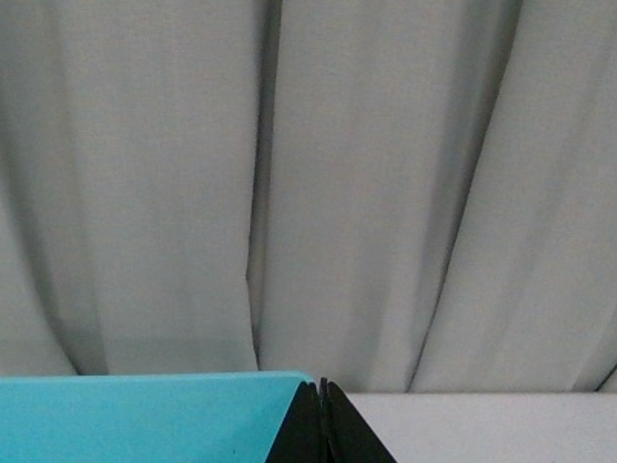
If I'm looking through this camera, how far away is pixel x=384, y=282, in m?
0.430

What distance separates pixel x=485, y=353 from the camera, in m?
0.471

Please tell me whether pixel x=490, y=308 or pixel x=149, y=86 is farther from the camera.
pixel x=490, y=308

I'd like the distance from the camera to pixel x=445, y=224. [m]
0.414

